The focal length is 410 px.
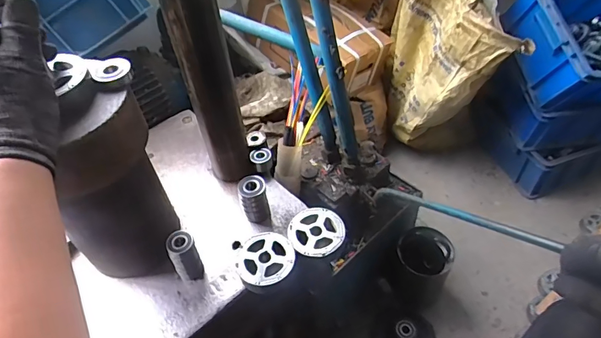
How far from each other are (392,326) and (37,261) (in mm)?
790

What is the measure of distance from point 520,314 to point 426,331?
23.5 centimetres

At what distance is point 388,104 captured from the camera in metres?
1.285

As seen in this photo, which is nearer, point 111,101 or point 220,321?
point 111,101

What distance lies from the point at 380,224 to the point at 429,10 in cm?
57.5

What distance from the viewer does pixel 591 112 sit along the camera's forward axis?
3.415 feet

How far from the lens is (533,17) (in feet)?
3.175

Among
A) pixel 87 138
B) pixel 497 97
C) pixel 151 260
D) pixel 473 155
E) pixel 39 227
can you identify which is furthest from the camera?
pixel 473 155

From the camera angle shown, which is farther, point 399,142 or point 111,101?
point 399,142

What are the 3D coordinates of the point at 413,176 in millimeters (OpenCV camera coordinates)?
(352, 25, 1286)

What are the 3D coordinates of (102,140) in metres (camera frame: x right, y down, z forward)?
(-0.195, -0.028, 0.406)

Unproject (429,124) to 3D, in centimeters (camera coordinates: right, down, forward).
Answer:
(35.8, -12.5, 115.1)

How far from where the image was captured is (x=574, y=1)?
3.320ft

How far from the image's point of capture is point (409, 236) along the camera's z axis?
90.1 cm

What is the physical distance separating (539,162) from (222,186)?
880 mm

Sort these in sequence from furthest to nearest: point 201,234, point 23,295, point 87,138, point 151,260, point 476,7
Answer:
point 476,7 → point 201,234 → point 151,260 → point 87,138 → point 23,295

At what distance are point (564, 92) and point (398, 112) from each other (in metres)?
0.442

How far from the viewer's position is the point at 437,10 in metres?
1.016

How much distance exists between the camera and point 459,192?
120.6 centimetres

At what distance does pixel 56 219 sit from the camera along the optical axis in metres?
0.311

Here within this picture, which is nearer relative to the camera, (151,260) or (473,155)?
(151,260)

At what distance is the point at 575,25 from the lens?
103.2 cm

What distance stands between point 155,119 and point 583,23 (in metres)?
1.063
